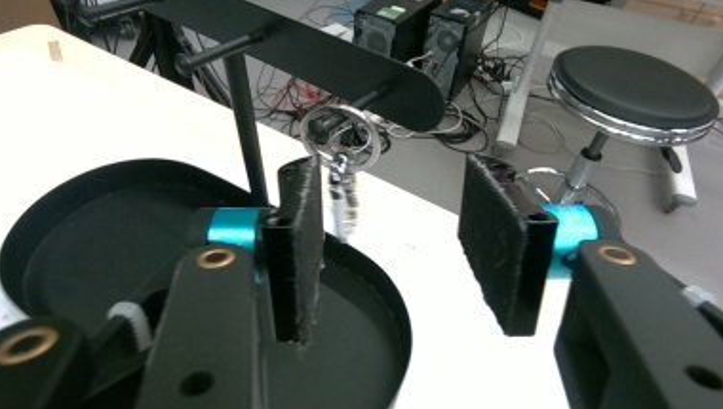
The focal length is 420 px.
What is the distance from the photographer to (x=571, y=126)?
65.56 inches

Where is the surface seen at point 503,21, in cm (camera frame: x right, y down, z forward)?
(71.2, -91.7, 209.2)

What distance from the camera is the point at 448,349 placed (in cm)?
27.8

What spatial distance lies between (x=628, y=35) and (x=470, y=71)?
1.858ft

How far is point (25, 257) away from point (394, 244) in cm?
27.4

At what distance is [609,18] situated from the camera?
4.761 ft

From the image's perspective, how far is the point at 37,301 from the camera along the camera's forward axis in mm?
276

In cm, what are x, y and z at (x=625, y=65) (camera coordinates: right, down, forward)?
(55.3, -29.1, 87.1)

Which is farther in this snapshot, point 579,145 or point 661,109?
point 579,145

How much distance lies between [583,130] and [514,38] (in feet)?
2.04

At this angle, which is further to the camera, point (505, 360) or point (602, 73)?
point (602, 73)

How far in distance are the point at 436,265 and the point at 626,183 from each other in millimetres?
1416

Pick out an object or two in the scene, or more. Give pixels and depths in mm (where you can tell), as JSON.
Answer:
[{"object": "key ring", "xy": [343, 139]}, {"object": "black tray", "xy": [78, 234], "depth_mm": 318}]

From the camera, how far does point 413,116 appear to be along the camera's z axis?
168 millimetres

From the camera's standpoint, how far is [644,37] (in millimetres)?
1432

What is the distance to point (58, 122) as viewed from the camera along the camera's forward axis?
41.7 cm

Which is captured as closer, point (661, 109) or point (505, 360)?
point (505, 360)

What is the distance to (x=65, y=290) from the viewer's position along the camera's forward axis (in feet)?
0.94
